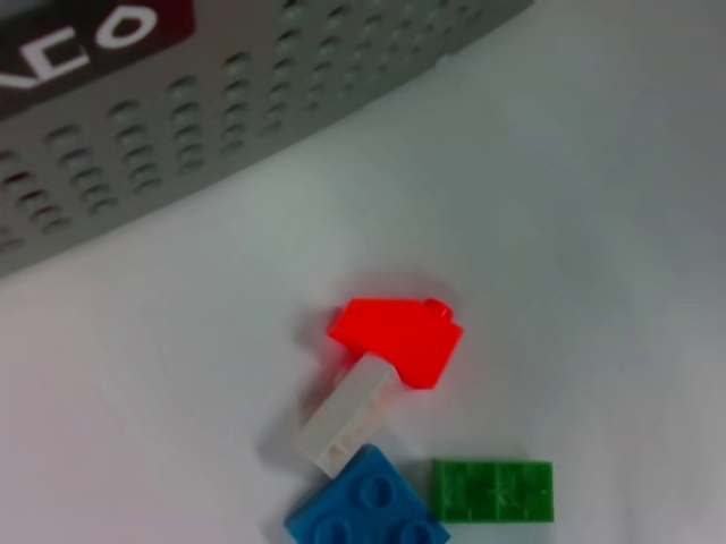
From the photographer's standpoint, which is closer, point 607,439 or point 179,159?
point 179,159

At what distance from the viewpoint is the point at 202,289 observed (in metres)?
0.187

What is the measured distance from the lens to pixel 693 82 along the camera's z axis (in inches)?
8.99

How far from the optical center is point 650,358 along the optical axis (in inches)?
8.26

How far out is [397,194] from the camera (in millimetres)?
202

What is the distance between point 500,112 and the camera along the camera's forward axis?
0.213 m

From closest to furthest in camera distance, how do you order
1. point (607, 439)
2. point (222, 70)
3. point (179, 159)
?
1. point (222, 70)
2. point (179, 159)
3. point (607, 439)

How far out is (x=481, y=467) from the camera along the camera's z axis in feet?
0.614

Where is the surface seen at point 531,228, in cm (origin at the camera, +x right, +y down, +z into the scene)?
(5.3, -1.5, 20.9)

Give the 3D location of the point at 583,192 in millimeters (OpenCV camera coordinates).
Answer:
(70, -26, 214)

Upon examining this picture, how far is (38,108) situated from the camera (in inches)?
3.79

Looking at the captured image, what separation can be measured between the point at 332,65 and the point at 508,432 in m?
0.115

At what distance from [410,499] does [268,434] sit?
0.041 m

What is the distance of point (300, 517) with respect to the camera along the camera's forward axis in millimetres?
176

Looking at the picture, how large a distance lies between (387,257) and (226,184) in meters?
0.050

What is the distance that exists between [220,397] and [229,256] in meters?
0.038

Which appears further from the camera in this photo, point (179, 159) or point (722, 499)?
point (722, 499)

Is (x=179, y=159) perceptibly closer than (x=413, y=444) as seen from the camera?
Yes

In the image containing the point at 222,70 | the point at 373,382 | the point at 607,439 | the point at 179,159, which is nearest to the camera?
the point at 222,70

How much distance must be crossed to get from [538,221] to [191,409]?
0.115 metres

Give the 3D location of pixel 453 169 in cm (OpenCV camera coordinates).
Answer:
(2.9, -3.2, 20.7)

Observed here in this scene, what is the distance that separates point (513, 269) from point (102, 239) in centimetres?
11.6

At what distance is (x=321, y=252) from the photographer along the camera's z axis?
195 mm
